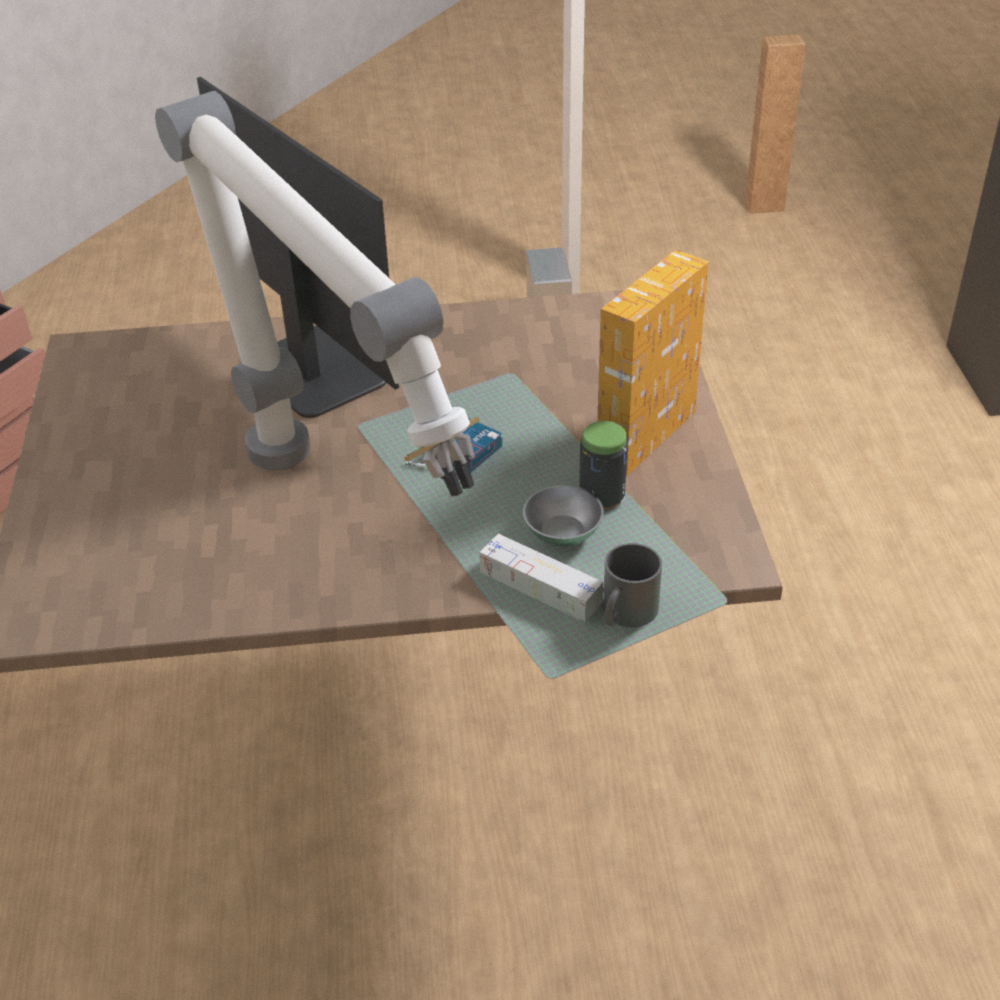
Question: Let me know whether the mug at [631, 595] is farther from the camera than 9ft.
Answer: no

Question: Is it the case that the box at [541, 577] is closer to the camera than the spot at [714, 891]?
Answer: yes

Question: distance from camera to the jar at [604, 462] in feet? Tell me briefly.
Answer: 6.4ft from the camera.

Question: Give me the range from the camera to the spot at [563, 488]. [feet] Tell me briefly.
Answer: Maybe 6.6ft.

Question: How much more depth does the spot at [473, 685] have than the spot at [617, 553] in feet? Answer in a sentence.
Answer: My estimate is 3.3ft.

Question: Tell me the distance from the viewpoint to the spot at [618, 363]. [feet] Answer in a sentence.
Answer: The depth is 6.4ft.

